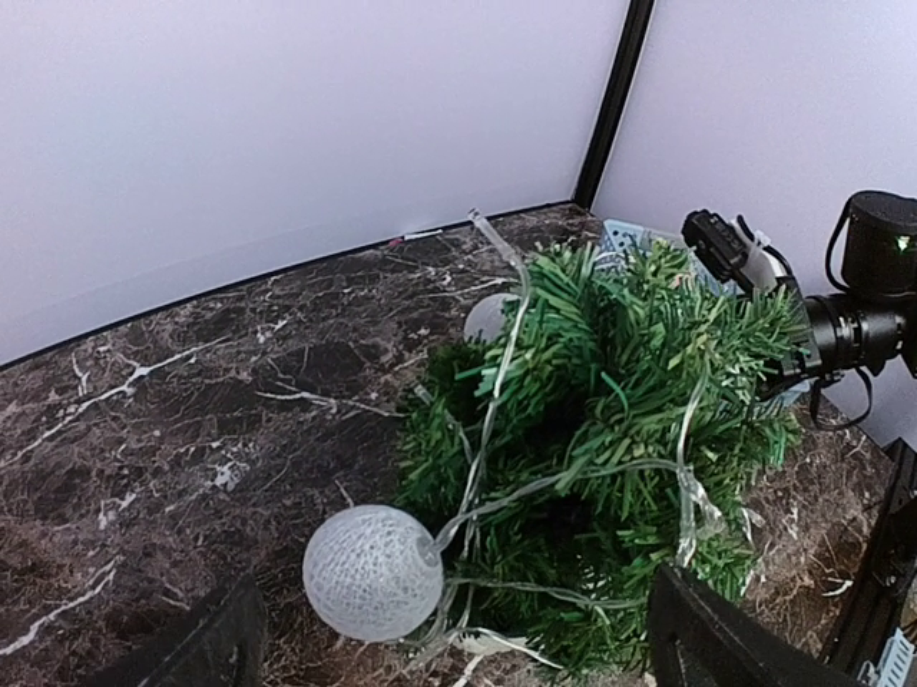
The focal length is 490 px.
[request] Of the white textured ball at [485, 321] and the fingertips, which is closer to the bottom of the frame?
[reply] The fingertips.
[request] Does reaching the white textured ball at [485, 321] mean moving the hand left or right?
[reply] Right.
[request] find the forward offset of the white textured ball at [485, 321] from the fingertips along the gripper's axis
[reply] 21.0 centimeters.
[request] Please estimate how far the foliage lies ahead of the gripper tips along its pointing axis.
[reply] 8.5 centimeters.
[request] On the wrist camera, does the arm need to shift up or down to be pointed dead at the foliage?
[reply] Up.
